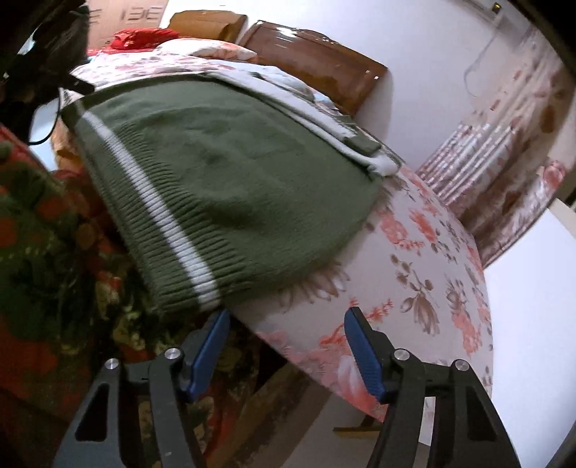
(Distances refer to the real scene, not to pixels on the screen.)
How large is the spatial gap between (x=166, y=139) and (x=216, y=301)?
163 mm

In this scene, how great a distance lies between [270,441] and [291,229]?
640 mm

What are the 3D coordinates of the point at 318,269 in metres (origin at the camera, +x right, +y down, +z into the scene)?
(0.023, 0.014, 0.162)

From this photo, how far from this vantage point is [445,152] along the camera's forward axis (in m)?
1.010

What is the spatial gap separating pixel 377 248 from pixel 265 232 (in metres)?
0.124

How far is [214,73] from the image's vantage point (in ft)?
1.066

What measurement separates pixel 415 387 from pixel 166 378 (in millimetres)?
83

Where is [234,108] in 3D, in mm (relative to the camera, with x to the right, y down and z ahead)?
(-74, -203, 262)

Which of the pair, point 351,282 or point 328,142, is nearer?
point 351,282

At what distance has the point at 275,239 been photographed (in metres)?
0.152

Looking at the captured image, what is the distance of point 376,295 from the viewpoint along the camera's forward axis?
174 millimetres

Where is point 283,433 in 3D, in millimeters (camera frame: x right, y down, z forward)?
(-9, 534, 484)

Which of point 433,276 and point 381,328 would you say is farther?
point 433,276

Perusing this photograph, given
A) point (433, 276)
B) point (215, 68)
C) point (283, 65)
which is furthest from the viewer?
point (283, 65)

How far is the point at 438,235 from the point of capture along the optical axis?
0.323m

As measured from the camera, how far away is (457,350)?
0.590 ft

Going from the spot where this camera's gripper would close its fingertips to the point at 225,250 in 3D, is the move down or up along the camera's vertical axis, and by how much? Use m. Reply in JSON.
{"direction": "up", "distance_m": 0.037}

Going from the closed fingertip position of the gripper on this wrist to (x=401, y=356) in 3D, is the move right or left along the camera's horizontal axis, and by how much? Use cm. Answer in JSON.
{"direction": "right", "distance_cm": 4.3}

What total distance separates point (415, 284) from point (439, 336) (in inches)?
2.54

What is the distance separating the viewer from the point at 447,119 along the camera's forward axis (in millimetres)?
1158

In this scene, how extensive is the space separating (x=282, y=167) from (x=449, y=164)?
103.2 cm

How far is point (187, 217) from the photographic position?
0.433 ft

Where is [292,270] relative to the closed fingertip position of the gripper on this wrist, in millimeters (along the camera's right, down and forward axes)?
(3, -24, 14)

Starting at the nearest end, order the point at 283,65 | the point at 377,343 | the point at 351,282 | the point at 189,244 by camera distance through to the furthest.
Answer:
1. the point at 377,343
2. the point at 189,244
3. the point at 351,282
4. the point at 283,65

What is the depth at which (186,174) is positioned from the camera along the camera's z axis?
15.3cm

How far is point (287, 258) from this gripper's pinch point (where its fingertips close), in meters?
0.036

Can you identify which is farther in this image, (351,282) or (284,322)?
(351,282)
